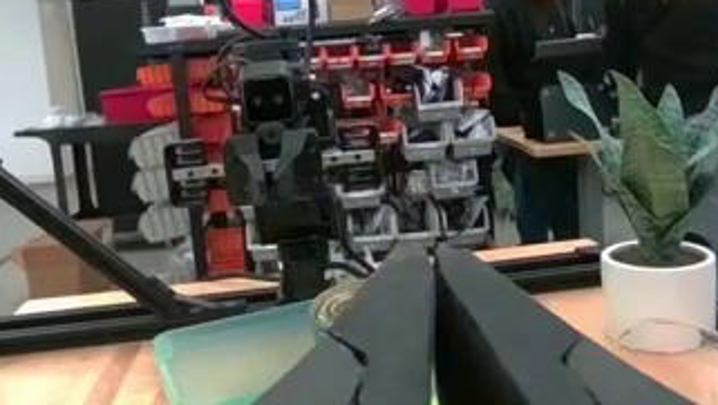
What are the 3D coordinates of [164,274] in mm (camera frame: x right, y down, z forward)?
(-736, 266, 2793)

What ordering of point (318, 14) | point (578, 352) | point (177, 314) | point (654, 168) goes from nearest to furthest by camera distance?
point (578, 352) → point (654, 168) → point (177, 314) → point (318, 14)

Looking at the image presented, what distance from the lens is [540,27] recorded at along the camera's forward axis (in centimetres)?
231.0

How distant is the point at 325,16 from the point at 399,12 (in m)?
0.23

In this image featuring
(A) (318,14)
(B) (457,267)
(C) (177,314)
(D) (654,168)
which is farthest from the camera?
(A) (318,14)

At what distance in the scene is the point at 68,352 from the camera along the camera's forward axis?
29.28 inches

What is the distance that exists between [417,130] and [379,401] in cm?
224.5

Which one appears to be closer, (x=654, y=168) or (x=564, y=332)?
(x=564, y=332)

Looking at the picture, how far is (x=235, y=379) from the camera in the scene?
615mm

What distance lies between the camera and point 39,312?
828 millimetres

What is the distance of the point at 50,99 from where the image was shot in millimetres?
4769

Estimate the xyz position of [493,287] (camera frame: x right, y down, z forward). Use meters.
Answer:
(0.016, 0.010, 0.089)

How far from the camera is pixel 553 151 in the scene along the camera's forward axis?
2.17 meters

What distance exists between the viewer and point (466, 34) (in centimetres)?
224.6

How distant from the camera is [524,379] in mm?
67

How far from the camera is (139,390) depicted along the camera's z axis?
647mm

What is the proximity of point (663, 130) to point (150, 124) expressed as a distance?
271.9 centimetres

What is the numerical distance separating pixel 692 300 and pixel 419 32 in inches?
67.48

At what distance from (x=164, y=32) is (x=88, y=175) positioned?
131.5cm

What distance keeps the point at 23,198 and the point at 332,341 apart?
722 mm

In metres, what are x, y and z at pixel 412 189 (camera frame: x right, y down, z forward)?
(0.171, -0.046, 2.328)

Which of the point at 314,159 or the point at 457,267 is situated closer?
the point at 457,267
